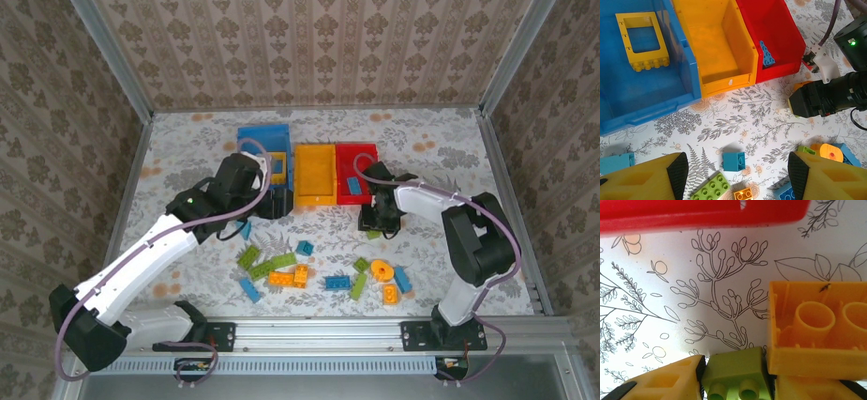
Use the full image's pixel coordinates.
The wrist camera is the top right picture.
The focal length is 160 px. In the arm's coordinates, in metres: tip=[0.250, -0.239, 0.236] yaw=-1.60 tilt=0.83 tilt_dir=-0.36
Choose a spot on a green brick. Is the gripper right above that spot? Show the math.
Green brick: pixel (712, 188)
Spot straight below the gripper: (697, 155)
Gap right in the picture ≈ 0.026 m
Gap up in the picture ≈ -0.052 m
Picture right, in the arm's axes = (cos(yaw), sin(yaw)) = (cos(-1.60), sin(-1.60)) = (-0.029, -1.000)
Picture up, in the arm's axes = (-sin(yaw), cos(yaw)) = (1.000, -0.029)
Move = gap right × picture right + gap up × picture up = 0.026 × (-0.029, -1.000) + (-0.052) × (1.000, -0.029) = (-0.053, -0.024) m
New position = tip + move = (0.250, -0.239) + (-0.053, -0.024) = (0.197, -0.263) m
Length of the move = √((-0.053)² + (-0.024)²) = 0.058 m
Lined up (within 0.02 m)? 0.058 ≥ 0.02, so no
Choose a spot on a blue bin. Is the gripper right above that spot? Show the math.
Blue bin: pixel (625, 96)
Spot straight below the gripper: (697, 155)
Gap right in the picture ≈ -0.130 m
Gap up in the picture ≈ 0.100 m
Picture right, in the arm's axes = (cos(yaw), sin(yaw)) = (cos(-1.60), sin(-1.60)) = (-0.029, -1.000)
Picture up, in the arm's axes = (-sin(yaw), cos(yaw)) = (1.000, -0.029)
Move = gap right × picture right + gap up × picture up = -0.130 × (-0.029, -1.000) + 0.100 × (1.000, -0.029) = (0.104, 0.127) m
New position = tip + move = (0.250, -0.239) + (0.104, 0.127) = (0.354, -0.112) m
Length of the move = √(0.104² + 0.127²) = 0.164 m
Lined up (within 0.02 m)? 0.164 ≥ 0.02, so no
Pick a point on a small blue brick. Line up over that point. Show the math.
Small blue brick: pixel (734, 160)
Spot straight below the gripper: (697, 155)
Gap right in the picture ≈ 0.061 m
Gap up in the picture ≈ -0.008 m
Picture right, in the arm's axes = (cos(yaw), sin(yaw)) = (cos(-1.60), sin(-1.60)) = (-0.029, -1.000)
Picture up, in the arm's axes = (-sin(yaw), cos(yaw)) = (1.000, -0.029)
Move = gap right × picture right + gap up × picture up = 0.061 × (-0.029, -1.000) + (-0.008) × (1.000, -0.029) = (-0.010, -0.061) m
New position = tip + move = (0.250, -0.239) + (-0.010, -0.061) = (0.240, -0.300) m
Length of the move = √((-0.010)² + (-0.061)²) = 0.062 m
Already lined up (within 0.02 m)? 0.062 ≥ 0.02, so no
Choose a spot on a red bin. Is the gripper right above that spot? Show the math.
Red bin: pixel (783, 25)
Spot straight below the gripper: (697, 155)
Gap right in the picture ≈ 0.170 m
Gap up in the picture ≈ 0.282 m
Picture right, in the arm's axes = (cos(yaw), sin(yaw)) = (cos(-1.60), sin(-1.60)) = (-0.029, -1.000)
Picture up, in the arm's axes = (-sin(yaw), cos(yaw)) = (1.000, -0.029)
Move = gap right × picture right + gap up × picture up = 0.170 × (-0.029, -1.000) + 0.282 × (1.000, -0.029) = (0.277, -0.178) m
New position = tip + move = (0.250, -0.239) + (0.277, -0.178) = (0.527, -0.417) m
Length of the move = √(0.277² + (-0.178)²) = 0.329 m
Lined up (within 0.02 m)? 0.329 ≥ 0.02, so no
